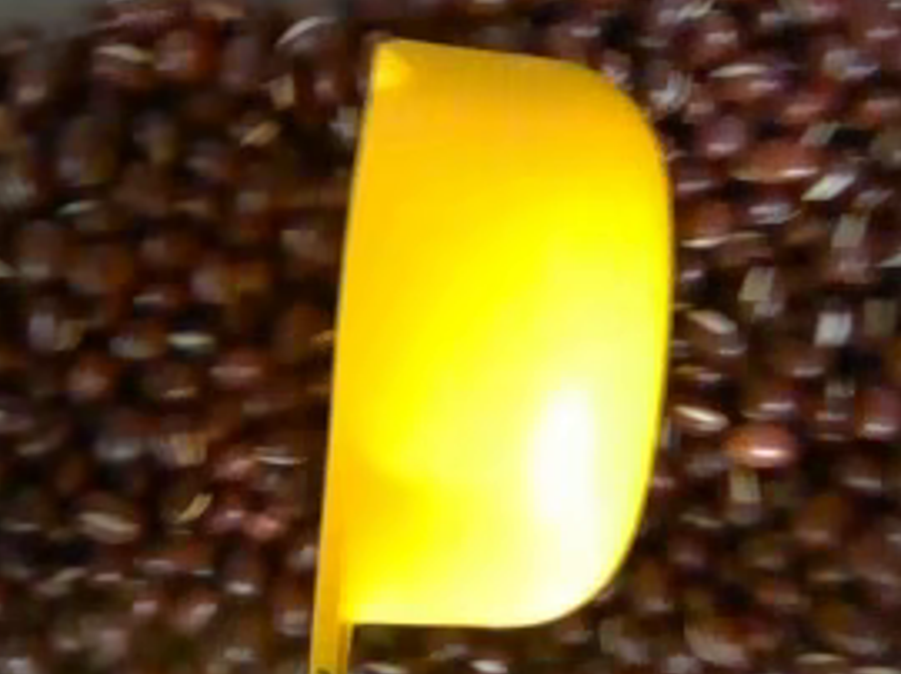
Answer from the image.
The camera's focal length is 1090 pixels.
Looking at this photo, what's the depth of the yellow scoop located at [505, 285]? roughly 3.7 in
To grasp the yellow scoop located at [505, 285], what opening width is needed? roughly 1.2 in
